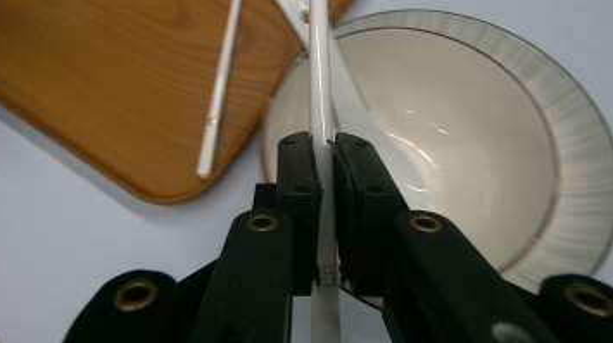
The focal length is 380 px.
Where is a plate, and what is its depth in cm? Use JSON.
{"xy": [501, 169], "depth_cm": 18.7}
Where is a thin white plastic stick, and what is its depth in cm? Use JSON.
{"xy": [204, 168], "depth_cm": 21.9}
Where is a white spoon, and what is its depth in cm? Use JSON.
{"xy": [354, 118], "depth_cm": 17.4}
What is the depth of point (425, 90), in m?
0.19
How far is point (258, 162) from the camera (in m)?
0.22
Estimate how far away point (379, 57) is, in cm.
17.9
